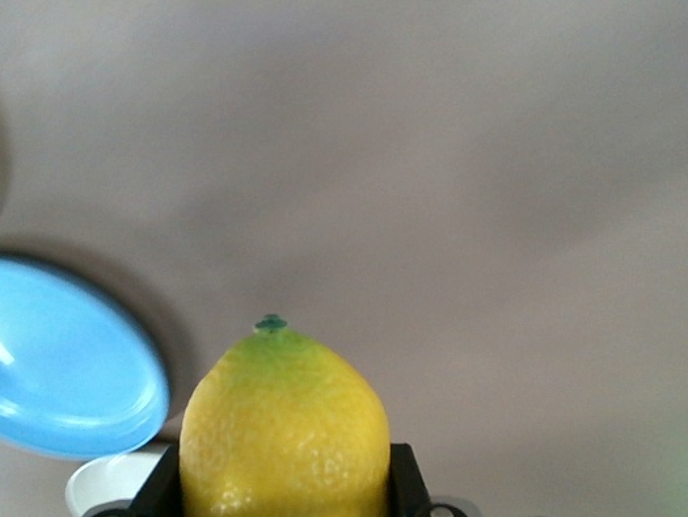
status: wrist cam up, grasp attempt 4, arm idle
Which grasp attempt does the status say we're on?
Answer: The status says it's grasp attempt 4.
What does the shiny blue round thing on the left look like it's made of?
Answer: It looks like glossy plastic or glazed ceramic.
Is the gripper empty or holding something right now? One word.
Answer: Holding
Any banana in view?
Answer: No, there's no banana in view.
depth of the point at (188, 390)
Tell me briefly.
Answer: The point at (188, 390) sits about 39.6 cm away.
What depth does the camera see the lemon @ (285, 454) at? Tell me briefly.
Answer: I'd say 12.2 cm.
